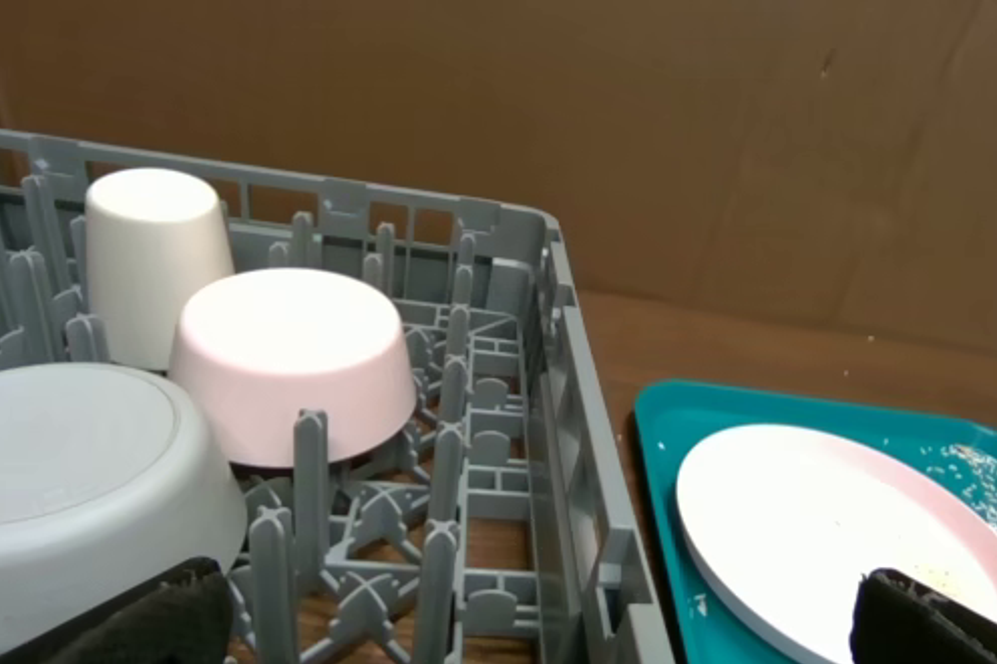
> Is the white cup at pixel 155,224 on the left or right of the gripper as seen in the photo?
I'd say left.
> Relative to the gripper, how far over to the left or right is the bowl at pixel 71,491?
142 millimeters left, approximately.
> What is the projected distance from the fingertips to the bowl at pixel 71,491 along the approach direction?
Looks like 87 millimeters.
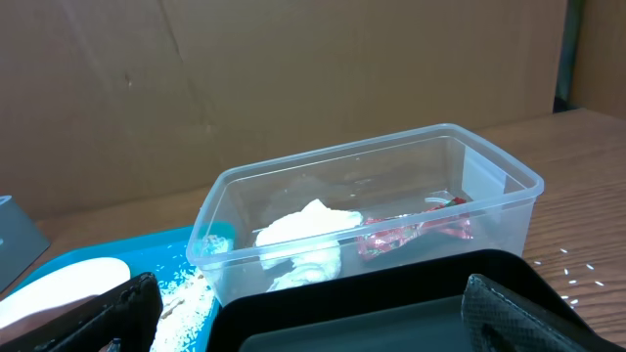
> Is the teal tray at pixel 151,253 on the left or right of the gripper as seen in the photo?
I'd say left.
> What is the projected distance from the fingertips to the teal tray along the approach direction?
Looks like 293 millimeters.
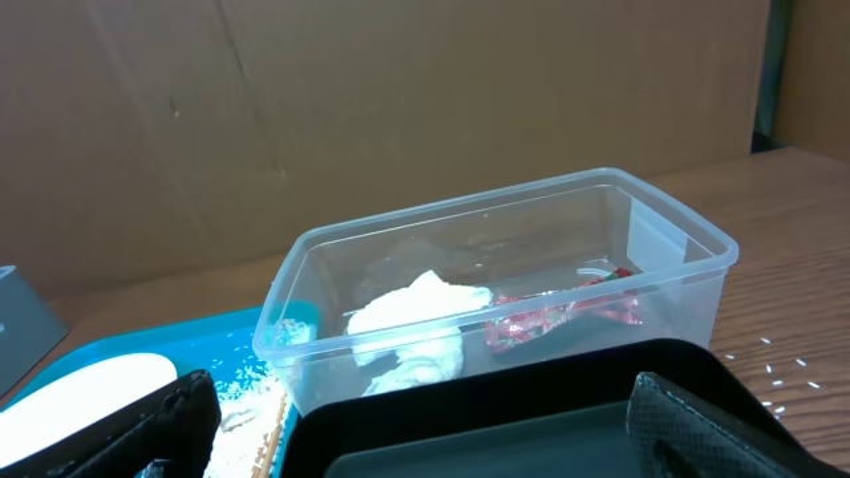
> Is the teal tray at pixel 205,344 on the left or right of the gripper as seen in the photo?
I'd say left.
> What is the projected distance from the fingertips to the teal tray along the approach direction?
Looks like 293 millimeters.
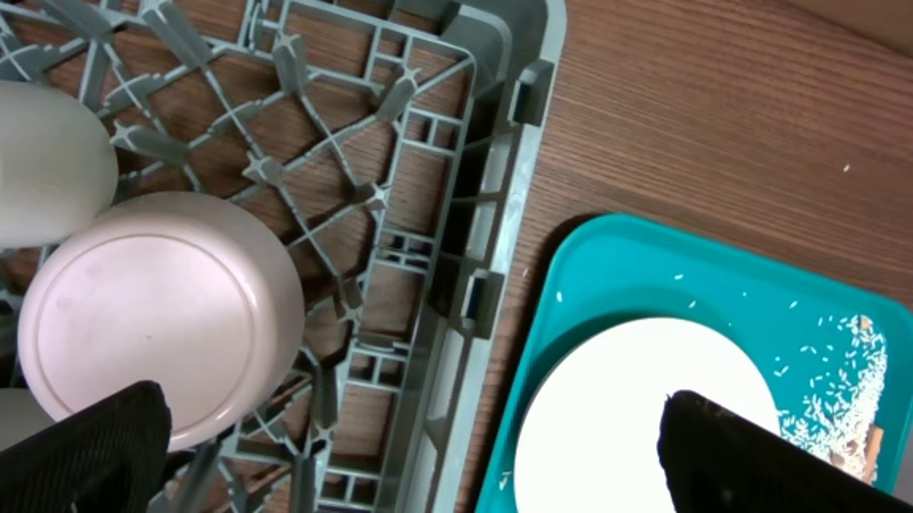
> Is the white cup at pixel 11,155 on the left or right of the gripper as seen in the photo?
I'd say left.
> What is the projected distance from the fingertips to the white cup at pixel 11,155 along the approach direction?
Looks like 96 millimeters.
